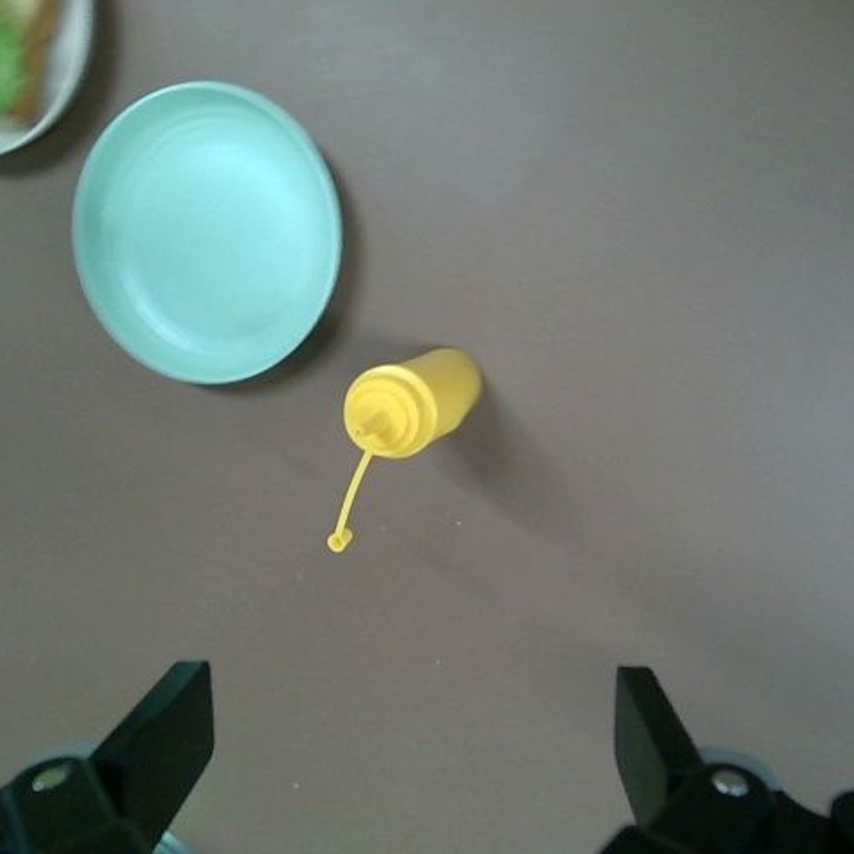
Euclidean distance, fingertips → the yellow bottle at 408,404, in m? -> Approx. 0.177 m.
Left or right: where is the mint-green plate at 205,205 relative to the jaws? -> Left.
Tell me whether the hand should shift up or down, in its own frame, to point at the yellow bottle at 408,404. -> Up.
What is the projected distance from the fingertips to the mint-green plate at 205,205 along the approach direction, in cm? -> Approx. 34.3 cm.
